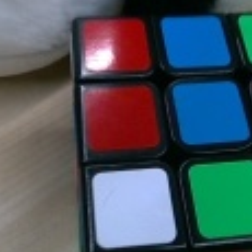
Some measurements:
Input: Depth estimate for the cube at x=217, y=143, please.
Output: 8.4 centimeters
Input: What's the depth of pixel x=200, y=7 in this frame?
Output: 12.9 centimeters
Input: what is distance of pixel x=25, y=163 to the camera
Output: 15.4 centimeters
Input: Depth-wise, pixel x=62, y=73 or pixel x=248, y=183: which comes first?
Output: pixel x=248, y=183
Input: So how far away from us is pixel x=222, y=66 in this picture?
Output: 9.6 centimeters
Input: Pixel x=174, y=38 is how far from the camera?
Output: 10.8 centimeters
Input: I'd like the distance from the camera to pixel x=242, y=18.
Output: 11.3 centimeters
